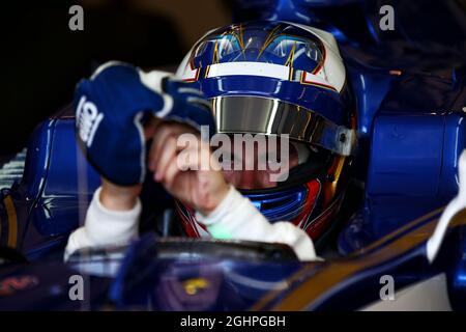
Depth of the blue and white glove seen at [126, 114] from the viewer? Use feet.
Approx. 5.9 ft
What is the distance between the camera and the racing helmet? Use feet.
Approx. 7.0 ft
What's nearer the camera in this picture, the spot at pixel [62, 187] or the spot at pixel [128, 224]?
The spot at pixel [128, 224]
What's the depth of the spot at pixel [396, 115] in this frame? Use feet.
Approx. 7.3 ft
